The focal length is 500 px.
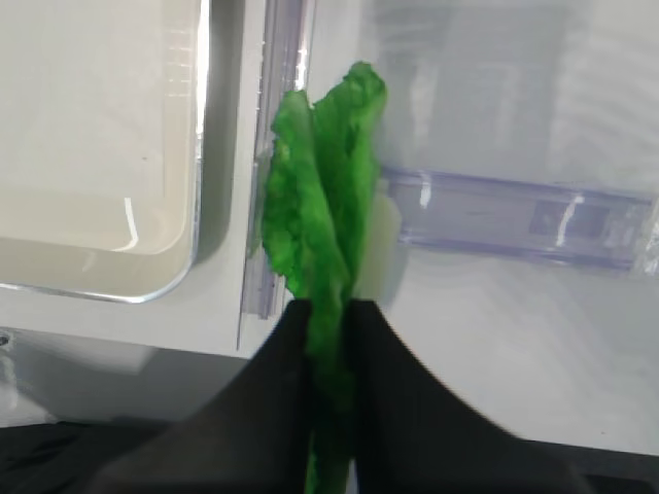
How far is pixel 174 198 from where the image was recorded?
217mm

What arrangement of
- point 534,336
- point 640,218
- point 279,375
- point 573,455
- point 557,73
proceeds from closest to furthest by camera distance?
point 279,375 → point 557,73 → point 640,218 → point 534,336 → point 573,455

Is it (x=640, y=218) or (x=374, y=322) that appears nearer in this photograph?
(x=374, y=322)

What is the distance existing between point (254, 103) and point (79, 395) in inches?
7.55

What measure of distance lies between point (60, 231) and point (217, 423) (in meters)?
0.185

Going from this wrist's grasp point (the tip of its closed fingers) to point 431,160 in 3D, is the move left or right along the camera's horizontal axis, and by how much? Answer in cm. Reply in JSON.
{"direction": "right", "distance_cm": 4.2}

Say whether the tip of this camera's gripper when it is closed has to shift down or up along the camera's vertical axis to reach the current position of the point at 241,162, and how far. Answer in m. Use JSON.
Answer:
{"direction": "up", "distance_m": 0.054}

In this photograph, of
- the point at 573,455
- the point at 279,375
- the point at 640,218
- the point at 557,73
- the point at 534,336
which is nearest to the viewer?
the point at 279,375

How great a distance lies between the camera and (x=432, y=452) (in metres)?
0.061

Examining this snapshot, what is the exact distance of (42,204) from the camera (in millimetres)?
216

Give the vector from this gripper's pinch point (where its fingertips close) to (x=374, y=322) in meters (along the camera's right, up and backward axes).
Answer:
(0.009, 0.006, 0.017)

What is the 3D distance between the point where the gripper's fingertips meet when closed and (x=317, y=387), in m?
0.020

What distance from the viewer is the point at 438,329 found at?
0.235 metres

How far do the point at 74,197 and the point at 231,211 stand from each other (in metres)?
0.066

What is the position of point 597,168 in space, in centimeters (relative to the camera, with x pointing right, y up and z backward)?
(10.9, 2.6, -20.8)

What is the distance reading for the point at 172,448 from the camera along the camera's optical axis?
6.2cm

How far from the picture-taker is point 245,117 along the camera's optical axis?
0.671 feet

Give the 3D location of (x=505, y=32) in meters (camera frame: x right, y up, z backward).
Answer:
(0.065, 0.075, -0.191)

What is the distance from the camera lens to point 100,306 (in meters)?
0.237

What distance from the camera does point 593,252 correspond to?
0.726 feet

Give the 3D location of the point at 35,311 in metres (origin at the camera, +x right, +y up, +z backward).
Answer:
(-0.141, -0.038, -0.240)

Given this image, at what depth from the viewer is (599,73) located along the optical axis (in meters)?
0.196

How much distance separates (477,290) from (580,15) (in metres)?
0.117

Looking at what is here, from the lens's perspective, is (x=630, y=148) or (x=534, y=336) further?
(x=534, y=336)

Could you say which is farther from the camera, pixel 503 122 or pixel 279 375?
pixel 503 122

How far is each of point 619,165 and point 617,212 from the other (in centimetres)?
2.1

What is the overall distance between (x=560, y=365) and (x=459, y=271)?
72 millimetres
